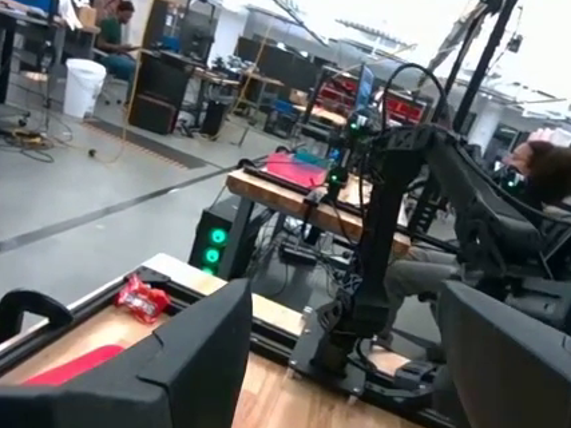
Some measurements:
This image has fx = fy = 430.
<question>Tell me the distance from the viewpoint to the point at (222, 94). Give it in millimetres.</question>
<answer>about 5584 millimetres</answer>
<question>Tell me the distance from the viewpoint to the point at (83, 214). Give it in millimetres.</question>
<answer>about 2936 millimetres</answer>
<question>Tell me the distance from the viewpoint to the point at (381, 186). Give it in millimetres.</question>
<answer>about 636 millimetres</answer>
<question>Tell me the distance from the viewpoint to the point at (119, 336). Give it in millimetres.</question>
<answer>about 647 millimetres</answer>
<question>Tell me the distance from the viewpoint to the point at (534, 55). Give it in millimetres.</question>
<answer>about 4416 millimetres</answer>
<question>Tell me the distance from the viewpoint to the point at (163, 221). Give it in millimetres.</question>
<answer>about 3238 millimetres</answer>
